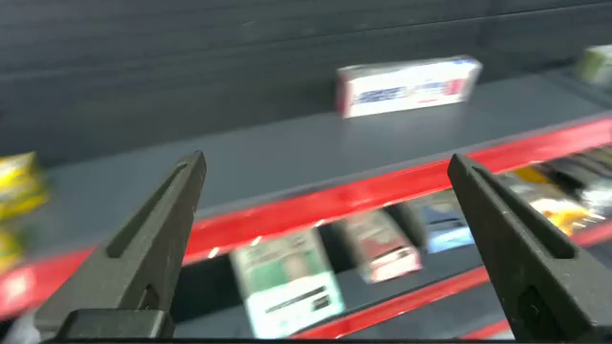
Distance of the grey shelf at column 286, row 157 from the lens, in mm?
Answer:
398 mm
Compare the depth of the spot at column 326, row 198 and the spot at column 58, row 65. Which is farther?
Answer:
The spot at column 58, row 65
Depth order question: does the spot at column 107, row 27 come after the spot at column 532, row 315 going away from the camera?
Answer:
Yes
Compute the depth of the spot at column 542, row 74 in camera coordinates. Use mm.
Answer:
561 mm
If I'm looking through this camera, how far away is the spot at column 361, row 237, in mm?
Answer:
746 mm
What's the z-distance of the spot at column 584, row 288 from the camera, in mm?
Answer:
72 mm
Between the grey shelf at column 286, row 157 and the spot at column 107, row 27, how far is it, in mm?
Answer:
348 mm
